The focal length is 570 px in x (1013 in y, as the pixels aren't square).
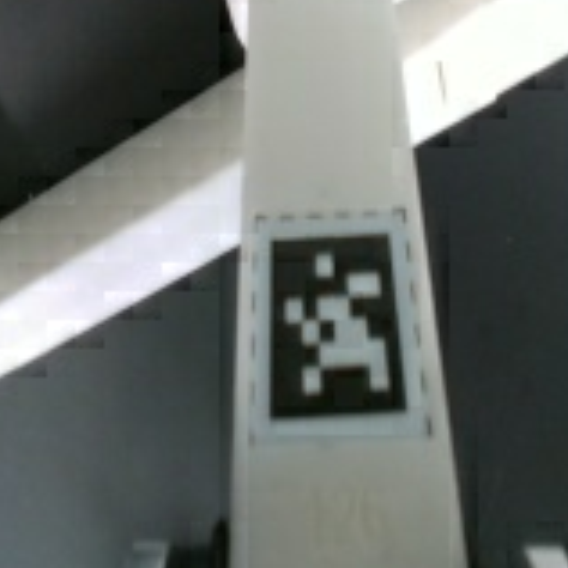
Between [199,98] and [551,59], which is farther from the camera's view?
[199,98]

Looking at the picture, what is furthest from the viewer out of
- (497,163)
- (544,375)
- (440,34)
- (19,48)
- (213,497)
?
(213,497)

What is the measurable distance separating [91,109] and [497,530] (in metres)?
0.282

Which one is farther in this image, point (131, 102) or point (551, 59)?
point (131, 102)

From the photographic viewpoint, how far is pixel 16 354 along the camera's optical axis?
0.756 ft

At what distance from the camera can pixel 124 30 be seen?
20.6 centimetres

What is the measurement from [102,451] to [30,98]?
13.2 centimetres

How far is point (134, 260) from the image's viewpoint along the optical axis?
212 millimetres

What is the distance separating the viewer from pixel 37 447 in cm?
31.1

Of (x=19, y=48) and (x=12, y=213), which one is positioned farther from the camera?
(x=12, y=213)

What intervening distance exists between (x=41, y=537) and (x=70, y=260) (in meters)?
0.177

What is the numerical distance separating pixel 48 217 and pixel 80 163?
0.017 m

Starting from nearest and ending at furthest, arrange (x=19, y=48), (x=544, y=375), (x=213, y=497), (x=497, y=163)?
(x=19, y=48) → (x=497, y=163) → (x=544, y=375) → (x=213, y=497)

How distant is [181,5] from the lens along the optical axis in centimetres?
20.2

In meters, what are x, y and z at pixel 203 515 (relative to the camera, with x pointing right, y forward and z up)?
(-0.049, 0.344, -0.079)

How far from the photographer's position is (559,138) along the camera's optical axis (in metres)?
0.228

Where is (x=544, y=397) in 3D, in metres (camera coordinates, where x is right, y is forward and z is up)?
(0.141, 0.302, -0.034)

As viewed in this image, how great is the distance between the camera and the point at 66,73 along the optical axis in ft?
0.700

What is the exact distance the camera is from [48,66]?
212 mm

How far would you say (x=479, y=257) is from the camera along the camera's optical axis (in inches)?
10.08

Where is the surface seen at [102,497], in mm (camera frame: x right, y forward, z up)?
(-104, 333, -69)

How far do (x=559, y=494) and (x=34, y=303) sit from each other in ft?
0.979

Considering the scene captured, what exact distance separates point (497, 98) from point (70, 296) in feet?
0.558
